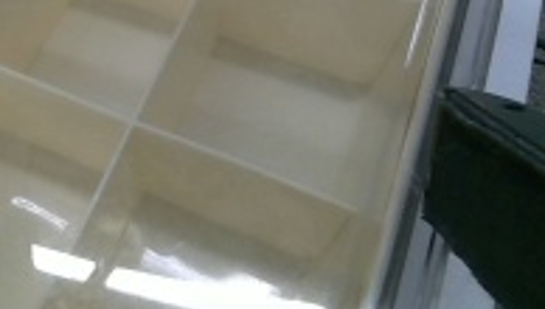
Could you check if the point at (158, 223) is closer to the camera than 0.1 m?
No.
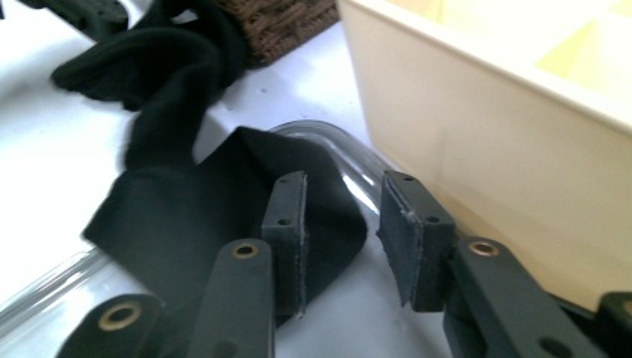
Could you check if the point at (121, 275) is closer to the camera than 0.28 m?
Yes.
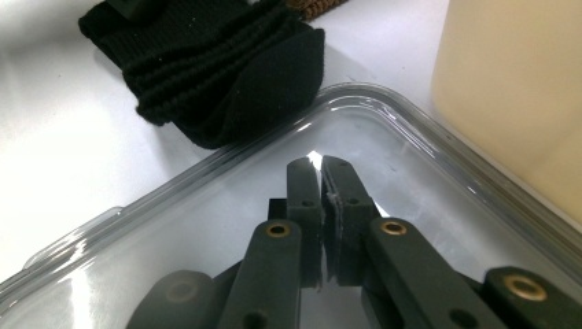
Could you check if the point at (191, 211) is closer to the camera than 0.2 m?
Yes.
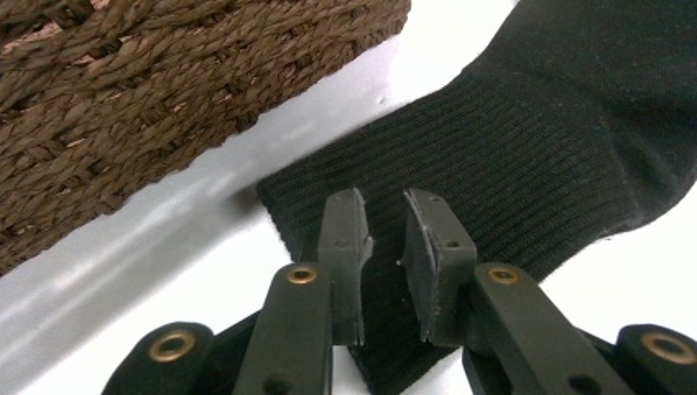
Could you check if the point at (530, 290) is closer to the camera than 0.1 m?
Yes.
